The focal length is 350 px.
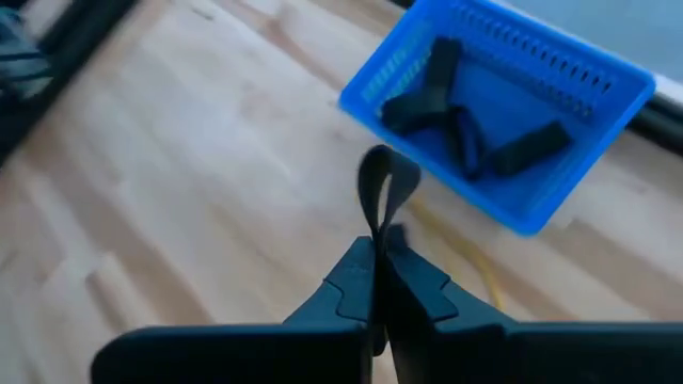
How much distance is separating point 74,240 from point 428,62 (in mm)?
398

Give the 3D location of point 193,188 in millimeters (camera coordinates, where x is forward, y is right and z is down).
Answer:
(334, -150, -5)

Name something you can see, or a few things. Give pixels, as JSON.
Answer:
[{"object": "black rubber band", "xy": [376, 190]}]

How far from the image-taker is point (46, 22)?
1.512ft

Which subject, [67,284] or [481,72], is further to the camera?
[67,284]

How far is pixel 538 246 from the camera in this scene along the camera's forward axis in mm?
237

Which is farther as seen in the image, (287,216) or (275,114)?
(275,114)

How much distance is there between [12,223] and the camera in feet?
1.319

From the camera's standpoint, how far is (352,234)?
277 mm

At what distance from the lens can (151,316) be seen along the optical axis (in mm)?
316

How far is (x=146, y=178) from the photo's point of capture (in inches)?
13.99

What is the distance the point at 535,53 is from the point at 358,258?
215mm

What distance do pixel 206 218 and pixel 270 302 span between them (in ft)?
0.336

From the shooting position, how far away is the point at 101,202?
367 millimetres

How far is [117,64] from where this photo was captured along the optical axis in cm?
41.0

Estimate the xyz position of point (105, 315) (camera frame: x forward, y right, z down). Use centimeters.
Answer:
(33.2, -23.5, 11.8)

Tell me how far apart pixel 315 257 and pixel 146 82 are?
0.288 meters

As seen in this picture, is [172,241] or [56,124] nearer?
[172,241]
